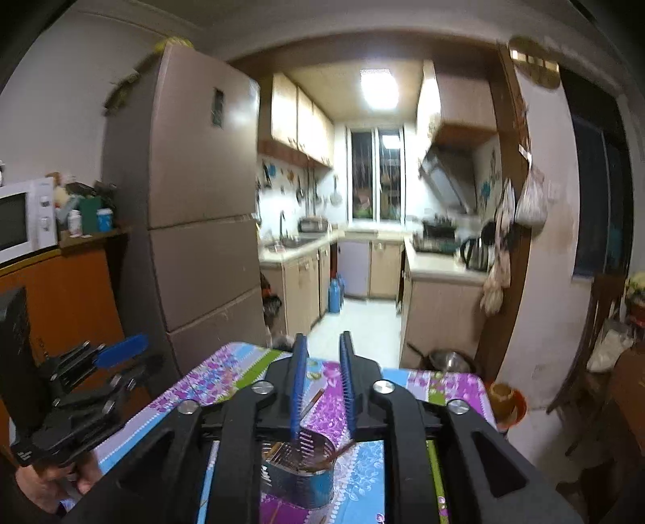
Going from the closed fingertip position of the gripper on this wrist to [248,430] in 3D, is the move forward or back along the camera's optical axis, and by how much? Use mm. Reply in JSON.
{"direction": "back", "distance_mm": 70}

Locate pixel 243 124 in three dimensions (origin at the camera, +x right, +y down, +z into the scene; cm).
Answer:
(-33.9, -65.8, 90.8)

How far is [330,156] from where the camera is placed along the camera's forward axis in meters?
2.882

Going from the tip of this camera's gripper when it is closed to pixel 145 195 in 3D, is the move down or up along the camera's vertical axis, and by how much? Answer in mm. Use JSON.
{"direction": "up", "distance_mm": 282}

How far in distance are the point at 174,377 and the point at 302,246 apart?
156.6 centimetres

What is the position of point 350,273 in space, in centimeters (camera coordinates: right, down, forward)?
(35.5, -1.8, 296.1)

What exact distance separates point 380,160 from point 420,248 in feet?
5.831

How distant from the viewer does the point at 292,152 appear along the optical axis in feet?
6.967

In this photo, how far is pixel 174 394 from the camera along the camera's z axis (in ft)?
1.595

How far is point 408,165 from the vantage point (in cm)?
289.2

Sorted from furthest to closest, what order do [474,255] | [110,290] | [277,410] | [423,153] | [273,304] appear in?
[423,153] → [273,304] → [474,255] → [110,290] → [277,410]

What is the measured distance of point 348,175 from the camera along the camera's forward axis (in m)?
3.127

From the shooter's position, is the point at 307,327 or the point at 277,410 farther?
the point at 307,327

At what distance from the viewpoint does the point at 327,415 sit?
46.8 centimetres

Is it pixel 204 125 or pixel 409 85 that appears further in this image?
pixel 409 85

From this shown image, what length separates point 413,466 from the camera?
45 millimetres

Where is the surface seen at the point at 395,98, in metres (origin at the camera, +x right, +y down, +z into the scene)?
(0.769, -1.822, 2.010)

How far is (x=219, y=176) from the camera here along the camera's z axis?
84.7 centimetres

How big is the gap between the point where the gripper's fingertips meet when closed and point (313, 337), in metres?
2.084

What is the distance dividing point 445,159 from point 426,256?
0.785 metres

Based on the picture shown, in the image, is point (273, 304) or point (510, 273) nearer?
point (510, 273)

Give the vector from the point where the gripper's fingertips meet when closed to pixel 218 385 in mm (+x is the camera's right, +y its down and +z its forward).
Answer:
(-261, 244, 419)

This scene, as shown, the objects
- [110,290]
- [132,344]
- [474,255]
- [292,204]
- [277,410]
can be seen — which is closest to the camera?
[277,410]

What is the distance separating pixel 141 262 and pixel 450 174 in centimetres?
200.2

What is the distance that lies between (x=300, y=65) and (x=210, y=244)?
4.075 feet

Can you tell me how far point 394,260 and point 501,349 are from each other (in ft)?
5.857

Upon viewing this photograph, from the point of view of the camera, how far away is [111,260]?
0.822 metres
